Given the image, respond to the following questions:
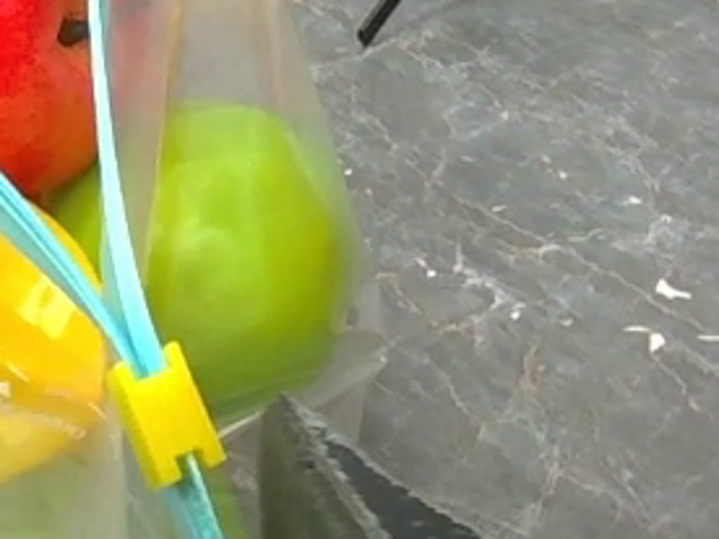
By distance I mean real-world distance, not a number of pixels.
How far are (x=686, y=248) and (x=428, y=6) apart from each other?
17.7 cm

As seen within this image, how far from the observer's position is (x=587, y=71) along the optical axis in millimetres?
491

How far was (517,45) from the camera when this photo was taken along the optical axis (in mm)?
502

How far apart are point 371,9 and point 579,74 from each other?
0.097m

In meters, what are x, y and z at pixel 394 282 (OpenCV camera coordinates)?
(0.010, 0.005, 0.391)

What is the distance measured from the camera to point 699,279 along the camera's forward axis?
40.0cm

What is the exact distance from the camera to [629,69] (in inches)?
19.46

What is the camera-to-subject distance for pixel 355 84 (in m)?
0.476

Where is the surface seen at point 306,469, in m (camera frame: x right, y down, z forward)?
(-0.006, 0.020, 0.115)

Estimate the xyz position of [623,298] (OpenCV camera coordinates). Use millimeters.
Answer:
(83, 10, 392)

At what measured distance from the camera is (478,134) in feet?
1.492

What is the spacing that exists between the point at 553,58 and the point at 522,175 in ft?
0.268

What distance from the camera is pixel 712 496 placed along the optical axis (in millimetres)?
336

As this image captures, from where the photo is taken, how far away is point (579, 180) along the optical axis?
1.431ft

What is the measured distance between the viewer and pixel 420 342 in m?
0.371

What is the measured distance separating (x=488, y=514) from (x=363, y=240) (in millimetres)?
115
